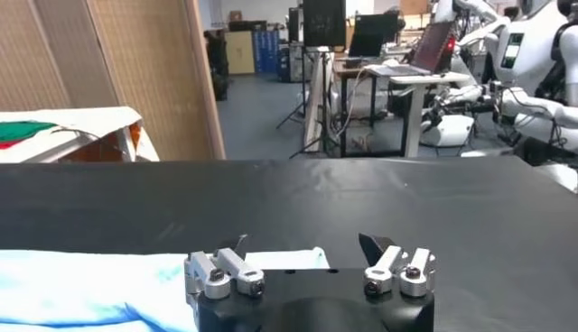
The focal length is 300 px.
point 312,102 compared to point 416,206, nearer	point 416,206
point 295,66–point 312,102 distance	3.47 m
point 49,266 camera depth	0.35 m
nearest to cam (point 295,66|point 63,84)	point 63,84
more remote of point 144,231 and point 156,134	point 156,134
